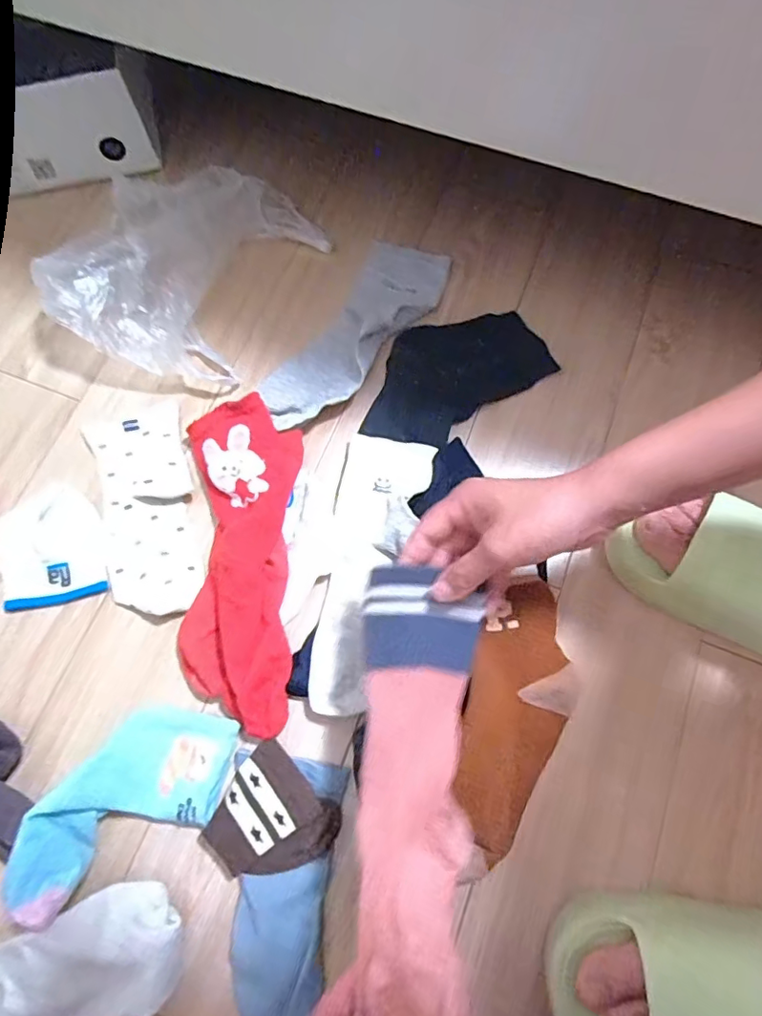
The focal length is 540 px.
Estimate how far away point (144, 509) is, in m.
0.489
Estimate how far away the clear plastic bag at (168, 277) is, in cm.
54.2
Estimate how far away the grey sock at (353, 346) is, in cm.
53.9
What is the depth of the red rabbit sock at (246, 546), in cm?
46.2
